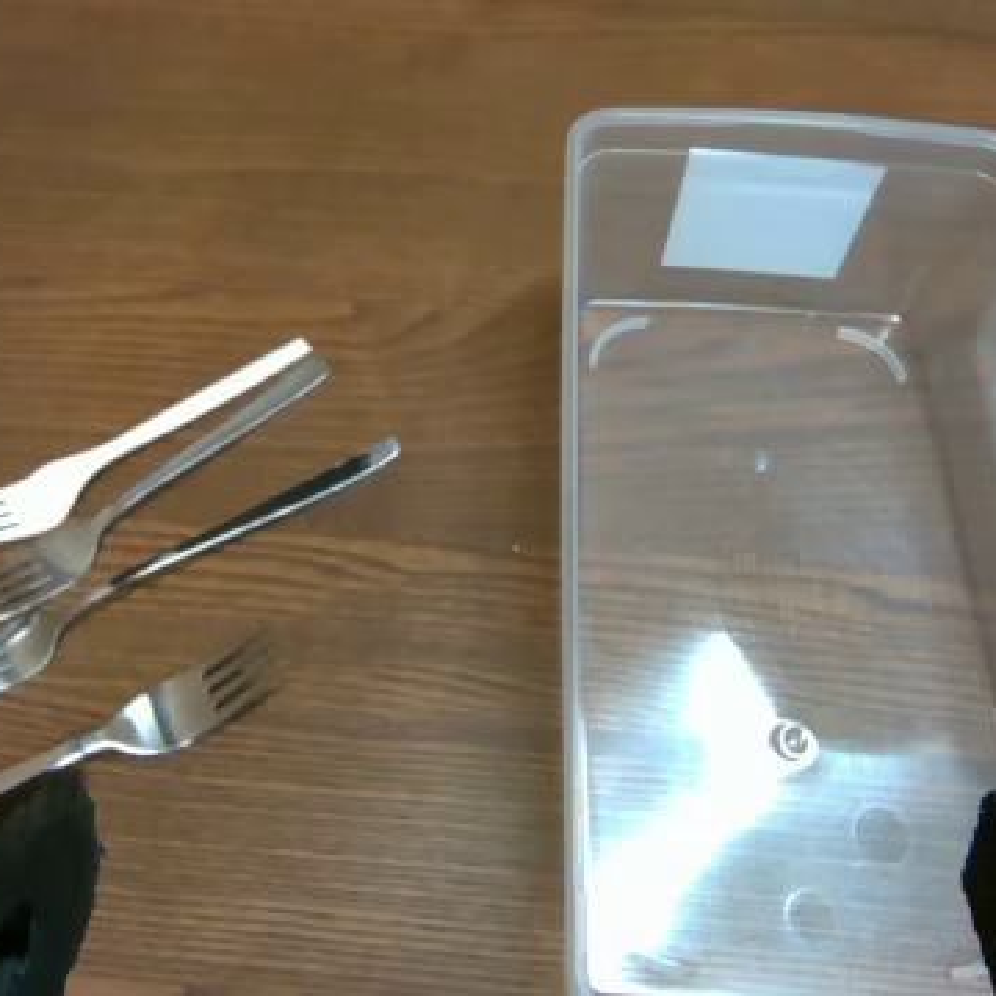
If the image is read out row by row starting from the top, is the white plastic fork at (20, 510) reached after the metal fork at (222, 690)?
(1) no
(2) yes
1
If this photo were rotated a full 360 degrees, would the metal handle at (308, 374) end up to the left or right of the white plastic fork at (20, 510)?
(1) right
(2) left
1
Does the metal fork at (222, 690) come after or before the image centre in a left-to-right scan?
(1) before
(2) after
1
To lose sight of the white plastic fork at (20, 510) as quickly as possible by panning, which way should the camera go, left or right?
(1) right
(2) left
1
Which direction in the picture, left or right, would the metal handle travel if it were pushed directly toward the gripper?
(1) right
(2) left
1
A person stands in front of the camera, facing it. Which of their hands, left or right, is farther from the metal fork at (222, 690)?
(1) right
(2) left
2
